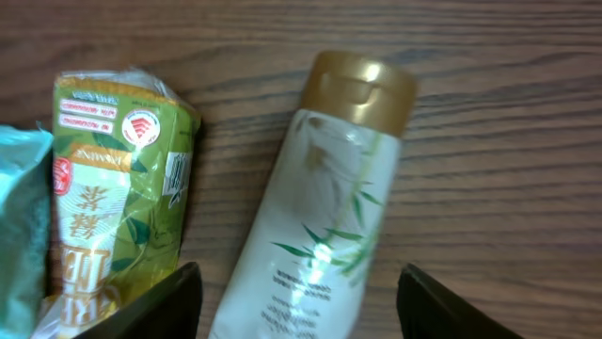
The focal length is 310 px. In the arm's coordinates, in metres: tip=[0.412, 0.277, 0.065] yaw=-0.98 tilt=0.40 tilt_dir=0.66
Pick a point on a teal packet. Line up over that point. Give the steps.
Teal packet: at (25, 145)
Going straight down, the gripper lands at: (300, 248)
Error right in the picture ≈ -0.137 m
Error up in the picture ≈ 0.044 m
Picture right, in the arm's axes = (cos(yaw), sin(yaw)) = (cos(-0.98), sin(-0.98)) = (0.557, -0.830)
Picture up, in the arm's axes = (-sin(yaw), cos(yaw)) = (0.830, 0.557)
Move = error right × picture right + error up × picture up = -0.137 × (0.557, -0.830) + 0.044 × (0.830, 0.557) = (-0.040, 0.138) m
New position = tip + move = (0.412, 0.277) + (-0.040, 0.138) = (0.372, 0.415) m
Length of the move = √((-0.040)² + 0.138²) = 0.144 m
Lined up before moving (within 0.02 m)? 0.144 ≥ 0.02, so no
